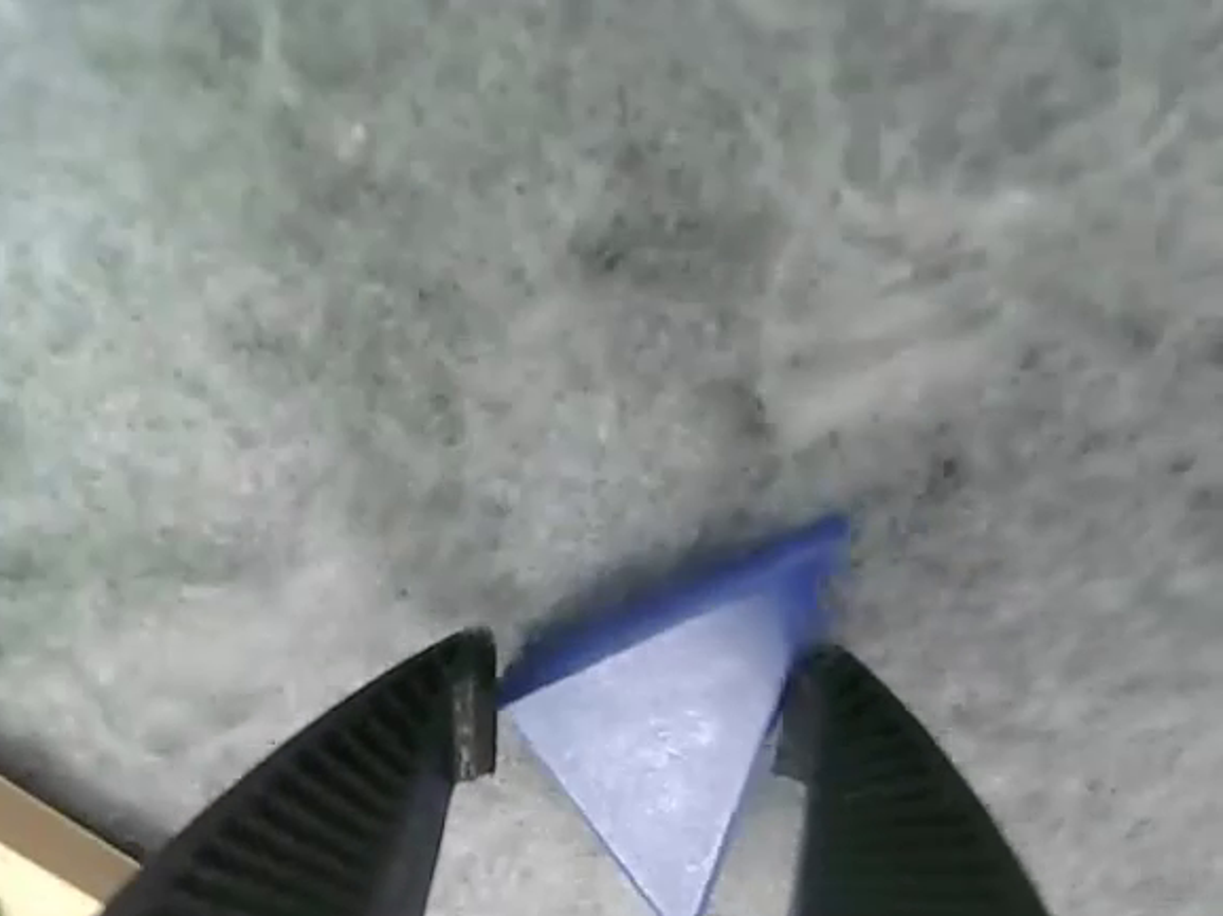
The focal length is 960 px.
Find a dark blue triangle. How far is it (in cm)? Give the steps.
Location: (678, 730)
Edges: (531, 636), (768, 733)
Span in pixels = sqrt((768 - 531)^2 + (733 - 636)^2) = 256 px
Real span: about 3.1 cm
Distance = focal length * real span / span in pixels = 960 * 3.1 / 256 = 11.6 cm
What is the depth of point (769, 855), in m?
0.14
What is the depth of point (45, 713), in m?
0.13
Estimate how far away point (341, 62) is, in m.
0.09
